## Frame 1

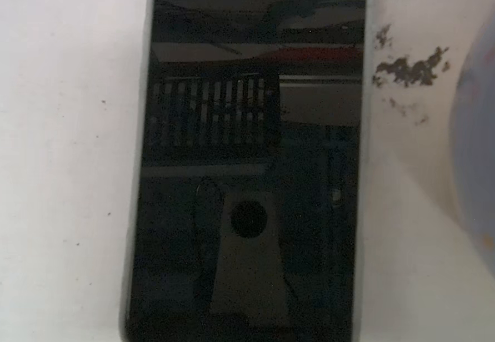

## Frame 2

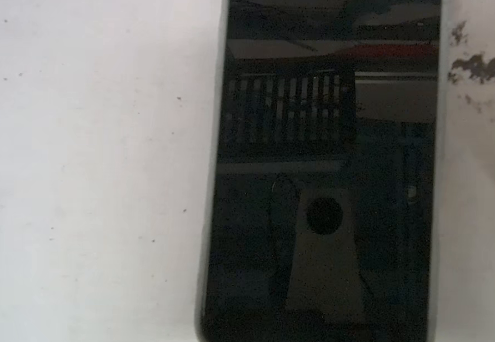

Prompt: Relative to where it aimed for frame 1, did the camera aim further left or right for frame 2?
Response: Left.

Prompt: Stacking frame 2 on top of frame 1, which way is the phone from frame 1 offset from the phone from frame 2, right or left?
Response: Left.

